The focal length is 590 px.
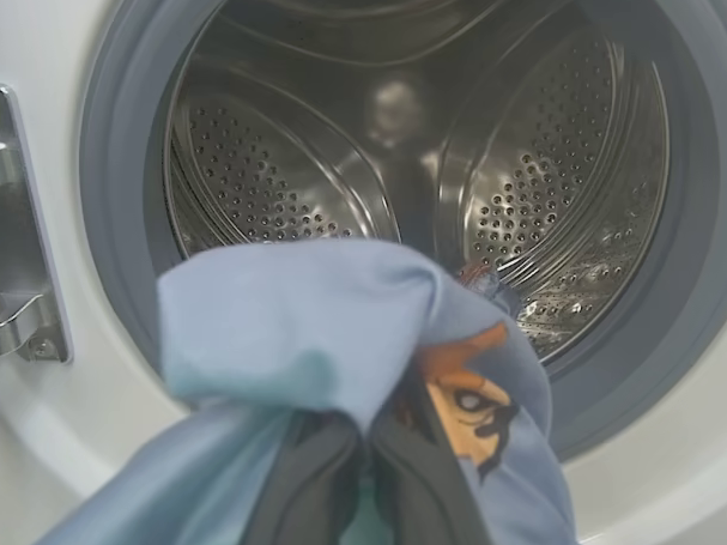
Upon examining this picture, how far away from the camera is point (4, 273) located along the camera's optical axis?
0.291 m

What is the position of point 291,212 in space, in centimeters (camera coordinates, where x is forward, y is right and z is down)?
(69.2, -8.5, -7.1)

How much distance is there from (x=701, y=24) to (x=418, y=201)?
1.414ft

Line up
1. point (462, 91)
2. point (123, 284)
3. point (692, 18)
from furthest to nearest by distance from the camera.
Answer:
point (462, 91) > point (123, 284) > point (692, 18)

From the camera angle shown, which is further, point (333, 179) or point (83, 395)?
point (333, 179)

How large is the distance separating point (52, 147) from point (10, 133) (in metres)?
0.018

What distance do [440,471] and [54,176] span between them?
0.269 metres

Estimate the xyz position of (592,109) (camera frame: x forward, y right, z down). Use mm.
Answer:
(628, 249, -178)

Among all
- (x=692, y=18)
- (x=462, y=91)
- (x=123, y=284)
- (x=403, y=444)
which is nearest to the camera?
(x=403, y=444)

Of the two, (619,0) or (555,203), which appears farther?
(555,203)

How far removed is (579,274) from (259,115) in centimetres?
38.9

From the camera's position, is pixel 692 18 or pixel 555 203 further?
pixel 555 203

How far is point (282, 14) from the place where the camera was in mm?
552

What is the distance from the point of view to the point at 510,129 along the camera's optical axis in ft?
2.090

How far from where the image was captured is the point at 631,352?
34.1cm

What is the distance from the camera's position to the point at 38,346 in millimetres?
318

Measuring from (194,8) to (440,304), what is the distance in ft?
0.689

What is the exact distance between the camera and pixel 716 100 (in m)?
0.260

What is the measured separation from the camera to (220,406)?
9.1 centimetres

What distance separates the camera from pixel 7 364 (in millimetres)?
320

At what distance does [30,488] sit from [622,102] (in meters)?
0.630

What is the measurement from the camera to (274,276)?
96 mm

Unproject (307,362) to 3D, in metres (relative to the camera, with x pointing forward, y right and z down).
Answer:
(0.087, -0.008, 0.013)
